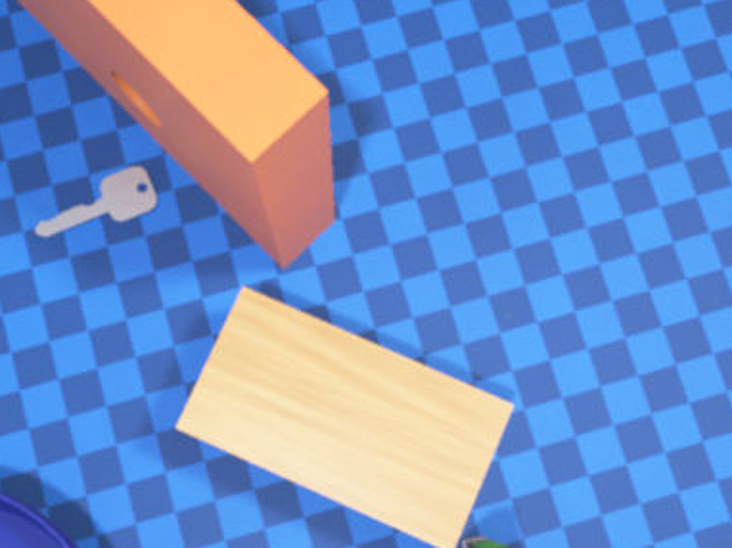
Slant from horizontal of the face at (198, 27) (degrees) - 0°
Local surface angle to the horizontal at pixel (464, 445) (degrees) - 0°
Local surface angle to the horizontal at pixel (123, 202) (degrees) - 0°
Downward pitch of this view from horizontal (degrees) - 77°
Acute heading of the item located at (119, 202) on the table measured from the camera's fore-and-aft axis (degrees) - 62°
